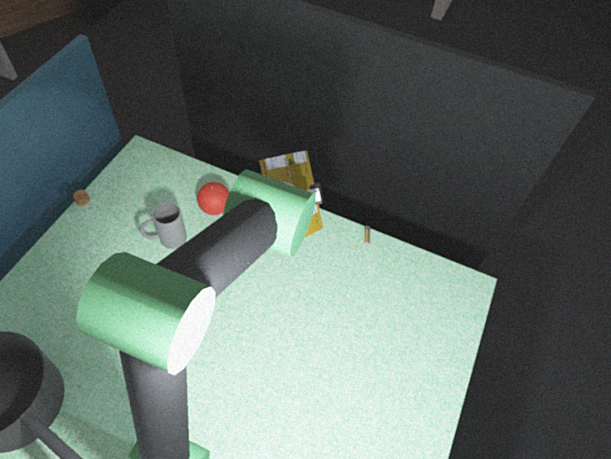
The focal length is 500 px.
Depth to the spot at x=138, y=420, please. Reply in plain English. The distance between the lens and the spot at x=138, y=420 is 0.636 m.
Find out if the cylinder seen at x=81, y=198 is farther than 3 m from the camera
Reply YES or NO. NO
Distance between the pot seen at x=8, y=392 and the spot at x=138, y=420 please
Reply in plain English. The distance from the pot seen at x=8, y=392 to the spot at x=138, y=420 is 0.527 m.
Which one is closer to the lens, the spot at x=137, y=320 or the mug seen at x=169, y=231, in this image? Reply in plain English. Looking at the spot at x=137, y=320 and the mug seen at x=169, y=231, what sits nearer the lens is the spot at x=137, y=320.
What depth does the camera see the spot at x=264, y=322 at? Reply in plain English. Looking through the camera, the spot at x=264, y=322 is about 1.115 m away.
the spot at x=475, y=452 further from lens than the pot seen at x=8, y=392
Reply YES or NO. YES
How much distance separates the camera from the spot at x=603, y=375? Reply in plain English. The range from the camera to the spot at x=603, y=375 is 1.895 m.
